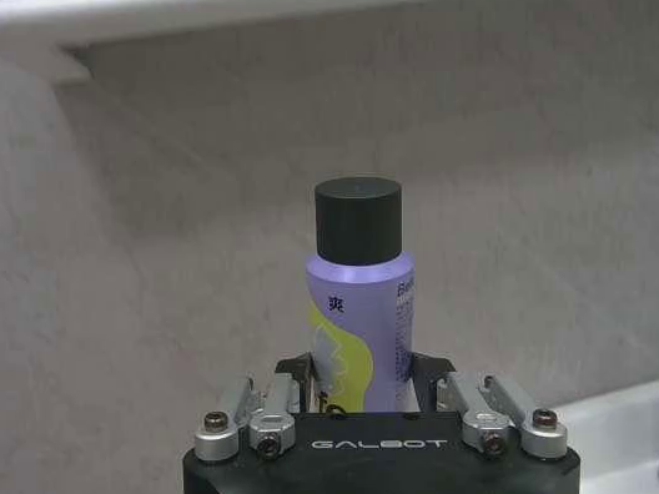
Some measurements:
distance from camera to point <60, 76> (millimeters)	362
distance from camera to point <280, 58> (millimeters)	390
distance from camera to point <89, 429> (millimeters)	410
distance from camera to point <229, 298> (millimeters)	412
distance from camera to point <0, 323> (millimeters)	387
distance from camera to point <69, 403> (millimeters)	404
